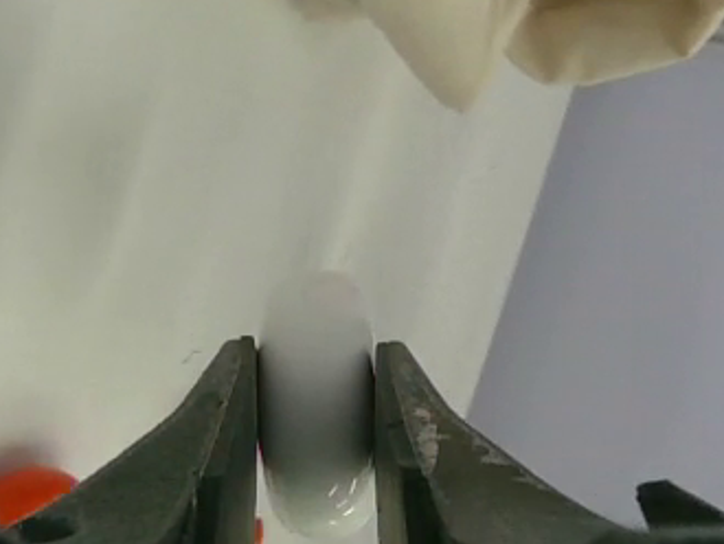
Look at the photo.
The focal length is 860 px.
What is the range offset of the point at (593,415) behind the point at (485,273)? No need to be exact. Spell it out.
twelve centimetres
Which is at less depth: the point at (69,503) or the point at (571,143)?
the point at (69,503)
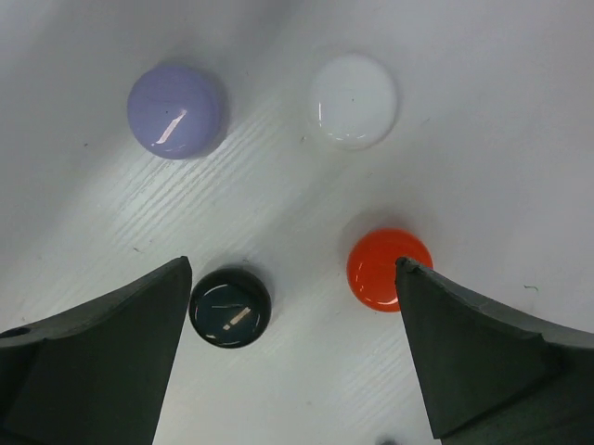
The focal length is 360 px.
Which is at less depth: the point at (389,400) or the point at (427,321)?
the point at (427,321)
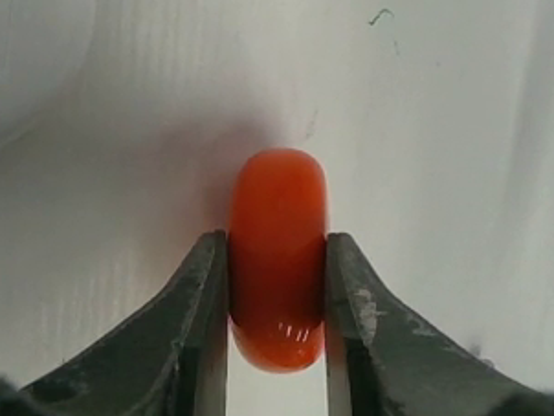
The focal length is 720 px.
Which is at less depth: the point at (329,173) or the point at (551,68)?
the point at (329,173)
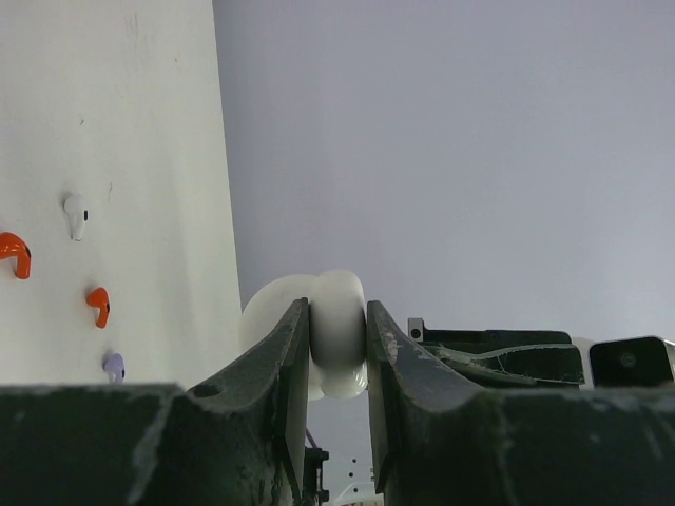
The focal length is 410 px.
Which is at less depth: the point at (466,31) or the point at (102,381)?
the point at (102,381)
